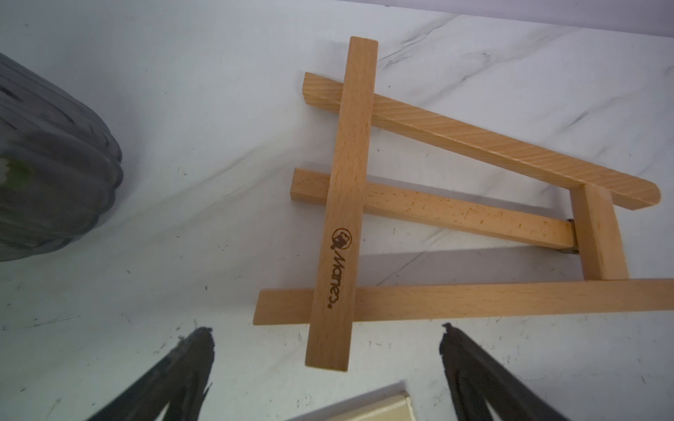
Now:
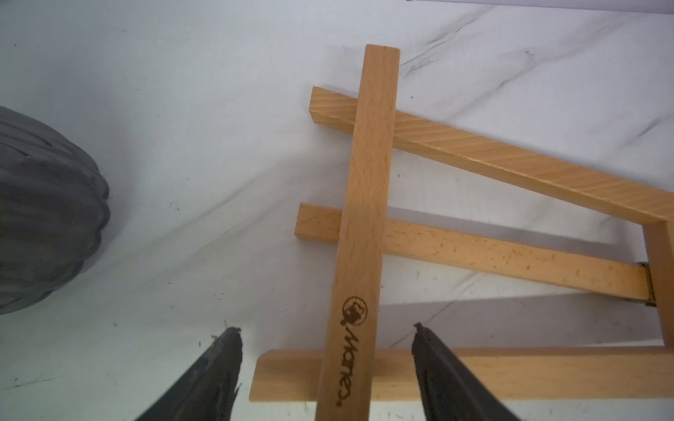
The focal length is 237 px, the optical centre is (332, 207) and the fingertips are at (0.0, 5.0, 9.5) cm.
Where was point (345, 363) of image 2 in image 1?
[334, 277]
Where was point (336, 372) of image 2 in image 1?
[327, 284]
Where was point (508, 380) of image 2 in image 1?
[464, 303]
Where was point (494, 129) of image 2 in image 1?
[457, 115]
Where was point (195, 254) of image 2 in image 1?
[200, 212]
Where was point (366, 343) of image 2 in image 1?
[350, 263]
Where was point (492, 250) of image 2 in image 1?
[453, 208]
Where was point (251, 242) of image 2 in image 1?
[251, 202]
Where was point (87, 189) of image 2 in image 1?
[105, 149]
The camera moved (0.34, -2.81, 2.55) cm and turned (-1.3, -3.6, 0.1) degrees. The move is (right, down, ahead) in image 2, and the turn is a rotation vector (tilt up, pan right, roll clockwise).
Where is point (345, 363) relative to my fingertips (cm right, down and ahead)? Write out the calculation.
Match in image 1: (334, 277)
Lens distortion: small
With the camera's turn undone = (334, 277) rotated by (1.3, 3.6, -0.1) degrees = (349, 271)
Parallax in y = 271 - 363 = -92 px
Pixels from centre = 271 - 207 = 64 px
Depth = (focal length · move down - pixels from centre · move ahead) / parallax = (237 · (-2.81) - 64 · 2.55) / (-92) = (-665.97 - 163.2) / (-92) = -829.17 / (-92) = 9.0 cm
Right of the camera ≈ 0.5 cm
Down from the camera ≈ 5.6 cm
From the fingertips = (right, down, depth) - fingertips = (0.5, 5.6, 9.0) - (0.0, 5.0, 9.5) = (0.5, 0.6, -0.5) cm
Between the fingers? yes
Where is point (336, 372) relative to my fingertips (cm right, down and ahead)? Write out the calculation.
Match in image 1: (327, 284)
Lens distortion: small
With the camera's turn undone = (327, 284) rotated by (1.3, 3.6, -0.1) degrees = (342, 278)
Parallax in y = 278 - 372 = -94 px
Pixels from centre = 278 - 207 = 71 px
Depth = (focal length · move down - pixels from centre · move ahead) / parallax = (237 · (-2.81) - 71 · 2.55) / (-94) = (-665.97 - 181.05) / (-94) = -847.02 / (-94) = 9.0 cm
Right of the camera ≈ 0.2 cm
Down from the camera ≈ 5.9 cm
From the fingertips = (right, down, depth) - fingertips = (0.2, 5.9, 9.0) - (0.0, 5.0, 9.5) = (0.2, 0.9, -0.5) cm
Between the fingers? yes
